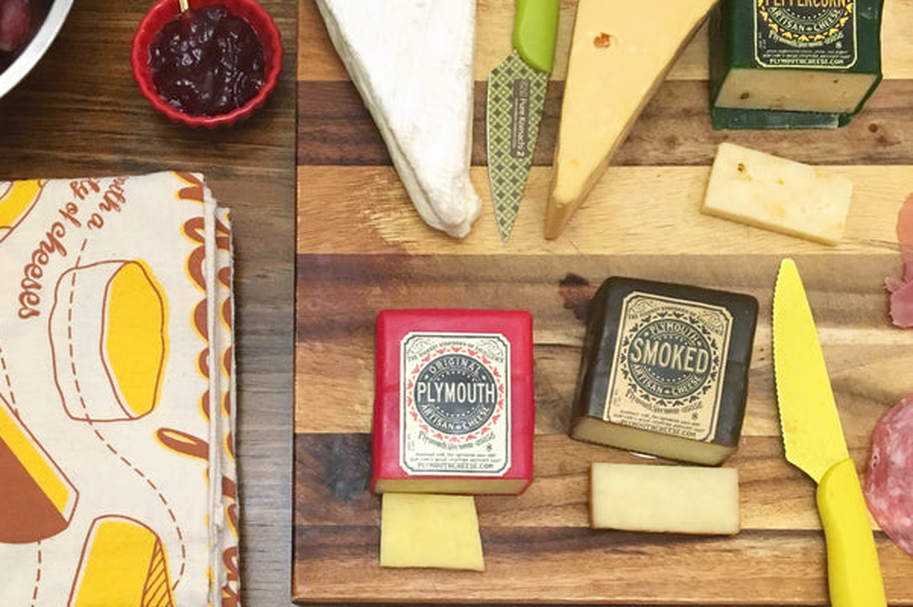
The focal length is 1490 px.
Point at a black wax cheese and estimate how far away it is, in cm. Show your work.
Position in the image: (666, 369)
Endpoints: (629, 449), (702, 287)
Apparent size = √((702 - 629)² + (449 - 287)²) = 178 px
Real size ≈ 8.1 cm
Depth = focal length × real size / apparent size = 1490 × 8.1 / 178 = 67.8 cm
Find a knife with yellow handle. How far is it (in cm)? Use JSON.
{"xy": [831, 486], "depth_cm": 69.3}
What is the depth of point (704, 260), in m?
0.718
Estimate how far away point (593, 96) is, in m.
0.693
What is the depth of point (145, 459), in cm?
68.2
